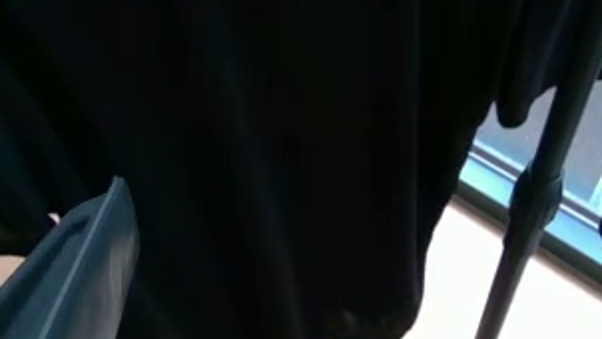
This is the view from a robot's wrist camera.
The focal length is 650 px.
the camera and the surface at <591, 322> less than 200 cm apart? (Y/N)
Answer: Y
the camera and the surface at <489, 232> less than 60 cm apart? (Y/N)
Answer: N
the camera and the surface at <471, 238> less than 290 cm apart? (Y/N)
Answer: Y
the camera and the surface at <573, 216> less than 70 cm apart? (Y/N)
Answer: N
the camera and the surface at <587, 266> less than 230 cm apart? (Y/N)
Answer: Y
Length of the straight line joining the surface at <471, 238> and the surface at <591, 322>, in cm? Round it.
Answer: about 27 cm
